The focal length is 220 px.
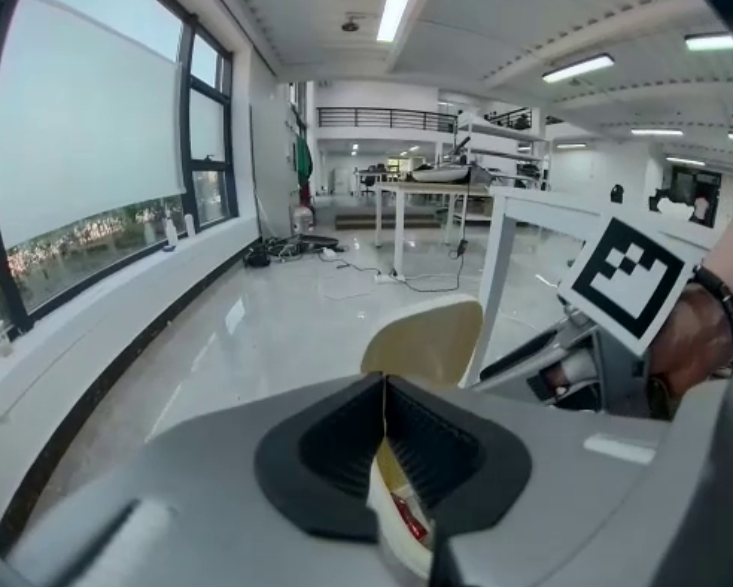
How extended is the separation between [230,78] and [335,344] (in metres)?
3.310

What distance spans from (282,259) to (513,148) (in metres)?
5.589

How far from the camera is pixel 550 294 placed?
4.804ft

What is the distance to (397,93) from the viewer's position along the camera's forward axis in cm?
424.2

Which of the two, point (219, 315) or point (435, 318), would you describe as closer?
point (435, 318)

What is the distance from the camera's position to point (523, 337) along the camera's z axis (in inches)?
42.45

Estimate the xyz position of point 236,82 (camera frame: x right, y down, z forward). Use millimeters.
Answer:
(-1669, -2518, 1850)

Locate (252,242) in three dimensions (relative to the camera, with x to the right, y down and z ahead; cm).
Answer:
(-144.5, -62.2, 263.6)

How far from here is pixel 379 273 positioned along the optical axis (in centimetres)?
181.8

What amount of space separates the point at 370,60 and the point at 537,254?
3.925 metres

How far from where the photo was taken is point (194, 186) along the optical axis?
1715 millimetres

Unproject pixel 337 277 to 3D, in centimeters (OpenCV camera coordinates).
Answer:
(-24.3, -12.8, 186.0)

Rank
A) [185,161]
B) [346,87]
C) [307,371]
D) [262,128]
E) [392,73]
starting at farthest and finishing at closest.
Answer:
[346,87] > [392,73] > [262,128] > [185,161] > [307,371]

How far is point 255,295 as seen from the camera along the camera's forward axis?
63.50 inches

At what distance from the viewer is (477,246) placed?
2.643 meters

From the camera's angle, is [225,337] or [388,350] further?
[225,337]

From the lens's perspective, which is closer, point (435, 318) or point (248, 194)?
point (435, 318)

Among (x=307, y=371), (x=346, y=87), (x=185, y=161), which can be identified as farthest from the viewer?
(x=346, y=87)

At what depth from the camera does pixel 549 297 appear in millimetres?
1434

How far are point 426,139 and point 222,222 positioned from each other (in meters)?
4.909

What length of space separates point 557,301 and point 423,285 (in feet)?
3.437

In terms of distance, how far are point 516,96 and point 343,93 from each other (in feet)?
13.051

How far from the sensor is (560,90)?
2.280 metres
